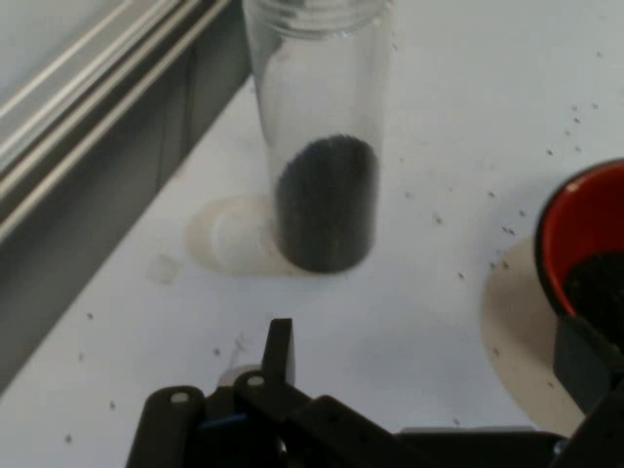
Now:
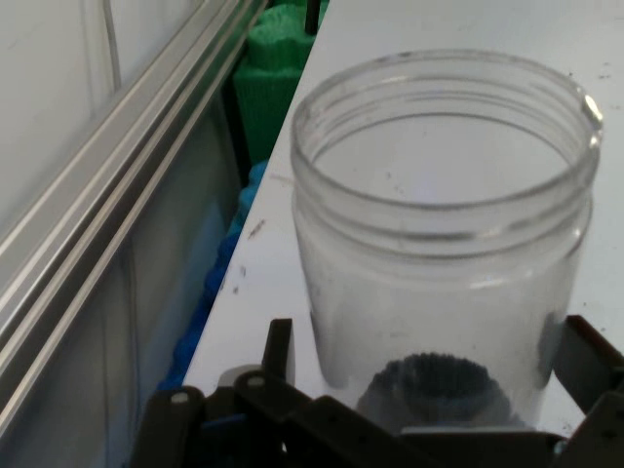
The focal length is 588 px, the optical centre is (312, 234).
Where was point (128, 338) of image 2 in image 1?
[183, 138]
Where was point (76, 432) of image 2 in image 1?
[133, 194]
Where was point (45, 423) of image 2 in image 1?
[112, 177]
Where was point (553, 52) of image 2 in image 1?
out of view
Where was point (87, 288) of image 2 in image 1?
[156, 75]
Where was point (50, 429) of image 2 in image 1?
[114, 183]
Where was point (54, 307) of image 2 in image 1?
[130, 80]
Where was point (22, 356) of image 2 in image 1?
[104, 107]
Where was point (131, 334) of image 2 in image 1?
[186, 136]
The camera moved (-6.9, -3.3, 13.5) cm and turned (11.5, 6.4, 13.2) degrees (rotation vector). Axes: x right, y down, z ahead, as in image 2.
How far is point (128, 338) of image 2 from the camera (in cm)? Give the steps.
In image 1: (183, 138)
Lens distortion: small
Without the rotation = (183, 138) rotated by (-11.5, -6.4, -13.2) degrees = (108, 295)
Disparity in y = 295 - 338 = -43 px
Pixels from centre = 295 - 234 = 61 px
Depth = (focal length · move down - pixels from centre · move ahead) / disparity = (588 · (-3.3) - 61 · 13.5) / (-43) = (-1940.4 - 823.5) / (-43) = -2763.9 / (-43) = 64.3 cm
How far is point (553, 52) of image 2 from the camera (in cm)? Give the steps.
In image 1: out of view, so can't triangulate
Depth by eye ≈ 51.4 cm
